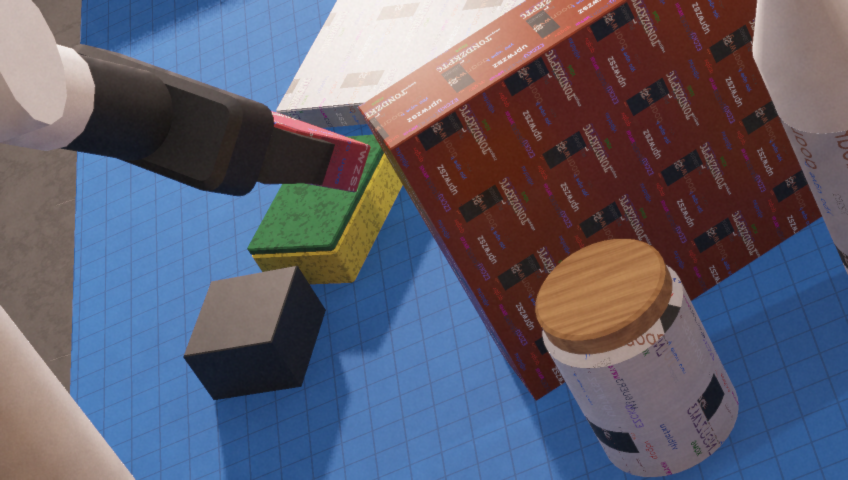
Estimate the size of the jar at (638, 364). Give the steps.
Physical span ≈ 13.1 cm
Edges: (581, 249), (690, 467)
Span in pixels = sqrt((690 - 581)^2 + (467 - 249)^2) = 244 px
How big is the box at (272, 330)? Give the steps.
Physical span ≈ 8.8 cm
Edges: (187, 345), (321, 322)
Span in pixels = sqrt((321 - 187)^2 + (345 - 322)^2) = 136 px
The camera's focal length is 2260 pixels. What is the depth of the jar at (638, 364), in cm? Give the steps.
Distance = focal length * physical span / span in pixels = 2260 * 13.1 / 244 = 121.3 cm
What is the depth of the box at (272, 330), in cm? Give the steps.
Distance = focal length * physical span / span in pixels = 2260 * 8.8 / 136 = 146.2 cm
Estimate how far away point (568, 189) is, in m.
1.248
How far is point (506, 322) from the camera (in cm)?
127.7
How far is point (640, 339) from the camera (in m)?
1.164
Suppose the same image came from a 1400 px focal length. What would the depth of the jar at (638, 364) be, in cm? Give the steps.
Distance = focal length * physical span / span in pixels = 1400 * 13.1 / 244 = 75.2 cm
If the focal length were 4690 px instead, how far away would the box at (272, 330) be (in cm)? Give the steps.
Distance = focal length * physical span / span in pixels = 4690 * 8.8 / 136 = 303.5 cm
